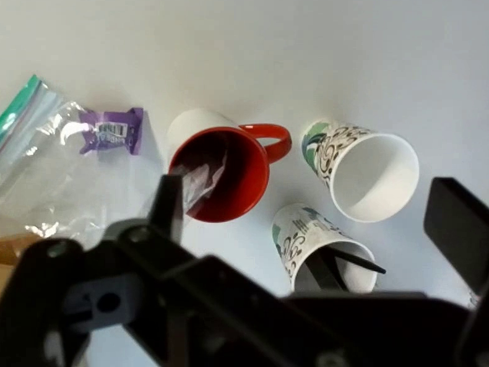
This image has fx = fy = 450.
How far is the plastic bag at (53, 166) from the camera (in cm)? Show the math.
Physical size ≈ 14.4 cm
Edges: (33, 233), (74, 102)
Size in pixels = √((74 - 33)² + (233 - 102)²) = 137 px
Distance from the camera = focal length × physical size / size in pixels = 450 × 14.4 / 137 = 47.3 cm
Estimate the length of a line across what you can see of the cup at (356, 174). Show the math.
Physical size ≈ 8.4 cm
Edges: (346, 216), (367, 129)
Size in pixels = √((367 - 346)² + (216 - 129)²) = 89 px
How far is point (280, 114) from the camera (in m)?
0.497
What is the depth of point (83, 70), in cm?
44.3
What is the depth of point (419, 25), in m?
0.498
